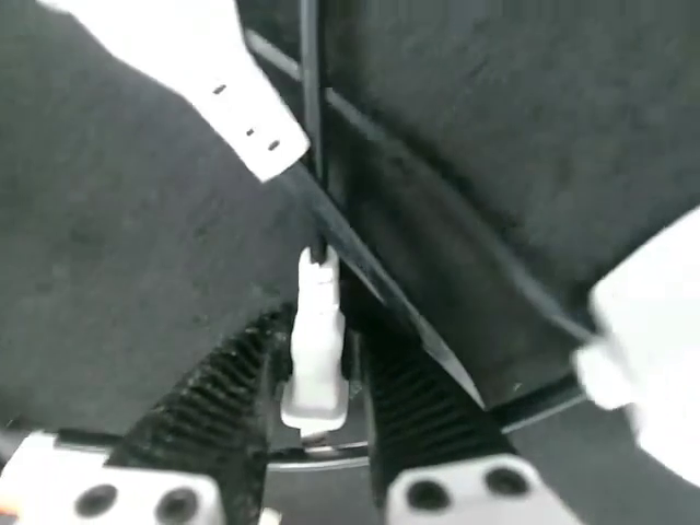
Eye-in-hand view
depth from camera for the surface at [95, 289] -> I'd say 12.9 centimeters.
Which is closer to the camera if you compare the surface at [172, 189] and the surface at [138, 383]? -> The surface at [172, 189], I think.
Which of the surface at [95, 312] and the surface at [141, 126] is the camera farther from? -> I think the surface at [95, 312].
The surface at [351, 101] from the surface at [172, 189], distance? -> About 4.3 centimeters apart.
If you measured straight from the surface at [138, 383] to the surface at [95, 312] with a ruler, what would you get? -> I get 3.1 centimeters.
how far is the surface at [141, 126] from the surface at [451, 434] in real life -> Estimated: 8.1 centimeters.
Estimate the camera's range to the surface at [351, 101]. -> Roughly 8.6 centimeters.
